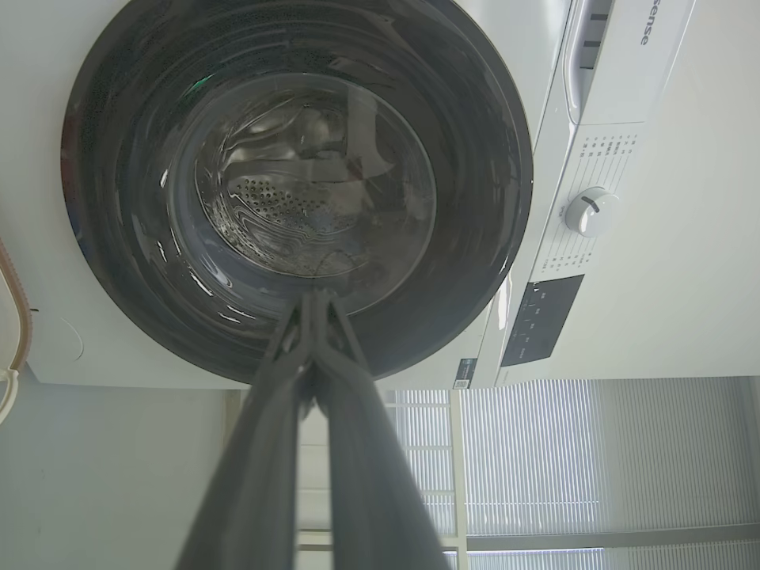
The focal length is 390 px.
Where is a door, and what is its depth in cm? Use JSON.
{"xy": [476, 158], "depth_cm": 40.5}
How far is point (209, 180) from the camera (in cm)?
48.7
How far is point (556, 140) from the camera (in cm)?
41.8
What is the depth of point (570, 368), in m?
0.63
